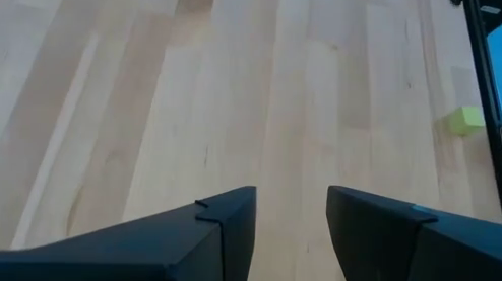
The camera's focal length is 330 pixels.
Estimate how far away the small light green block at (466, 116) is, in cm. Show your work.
Real span ≈ 3.9 cm
Edge pixels: (466, 107), (466, 135)
Span in pixels = 135 - 107 = 28 px
Distance = focal length × real span / span in pixels = 330 × 3.9 / 28 = 46.0 cm
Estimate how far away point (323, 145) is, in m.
0.417
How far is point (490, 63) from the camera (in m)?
0.532
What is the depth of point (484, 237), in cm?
5.4
